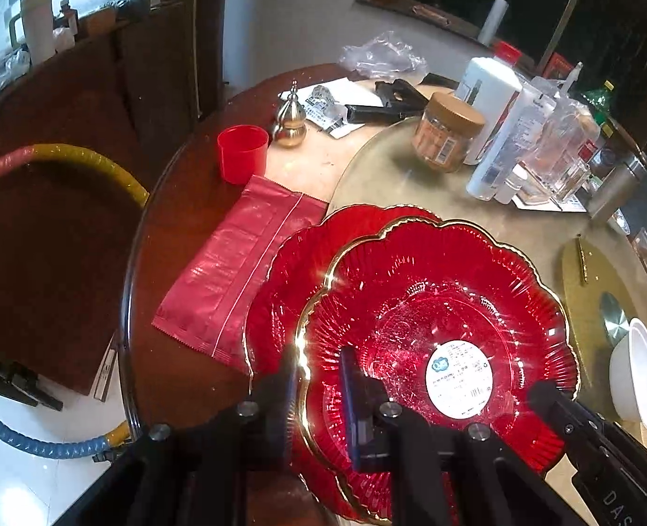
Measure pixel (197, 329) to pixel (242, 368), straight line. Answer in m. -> 0.043
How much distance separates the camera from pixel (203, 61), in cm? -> 112.8
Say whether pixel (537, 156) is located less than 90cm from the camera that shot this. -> yes
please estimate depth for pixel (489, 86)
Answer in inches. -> 9.9
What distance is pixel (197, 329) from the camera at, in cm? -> 19.2
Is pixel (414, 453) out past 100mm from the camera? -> no
